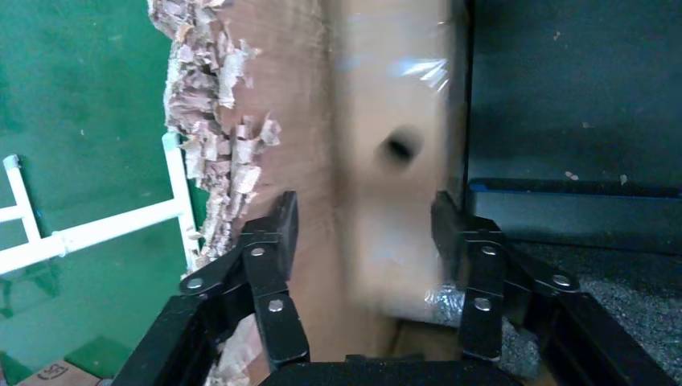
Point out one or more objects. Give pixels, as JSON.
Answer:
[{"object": "box", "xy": [394, 161]}]

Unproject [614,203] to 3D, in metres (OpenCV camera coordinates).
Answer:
(0.193, 0.005, 0.246)

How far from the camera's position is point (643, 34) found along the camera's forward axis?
8.34 inches

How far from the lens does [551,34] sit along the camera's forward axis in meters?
0.229

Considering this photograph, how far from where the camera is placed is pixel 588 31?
0.727ft

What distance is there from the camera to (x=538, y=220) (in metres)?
0.268

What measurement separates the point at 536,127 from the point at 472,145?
0.045 m

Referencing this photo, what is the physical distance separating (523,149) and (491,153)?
2.2cm

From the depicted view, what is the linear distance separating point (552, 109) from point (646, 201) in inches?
3.51

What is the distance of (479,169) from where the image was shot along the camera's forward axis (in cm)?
27.3

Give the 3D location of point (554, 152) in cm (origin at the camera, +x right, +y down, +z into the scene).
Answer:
(15.3, -3.2, 25.0)

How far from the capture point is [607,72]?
0.224 meters

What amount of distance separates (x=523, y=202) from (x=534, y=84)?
87 mm

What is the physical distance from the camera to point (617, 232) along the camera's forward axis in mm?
251

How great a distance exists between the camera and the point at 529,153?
0.841 ft
